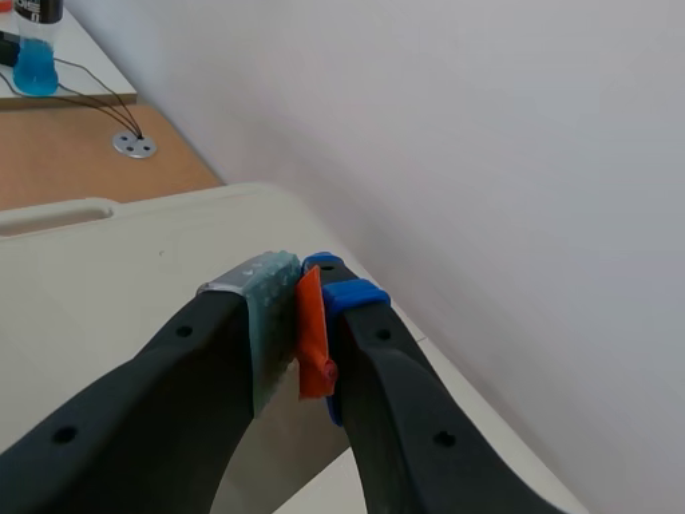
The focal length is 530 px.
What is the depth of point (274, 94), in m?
0.805
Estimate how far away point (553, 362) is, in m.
0.617
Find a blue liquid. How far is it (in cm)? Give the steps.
Location: (35, 75)
Endpoints: (35, 39), (35, 94)
Span in the image = 94 - 39 = 55 px
Physical span ~ 8.9 cm
Distance from the camera = focal length * physical span / span in the image = 530 * 8.9 / 55 = 85.8 cm
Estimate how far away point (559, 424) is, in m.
0.633
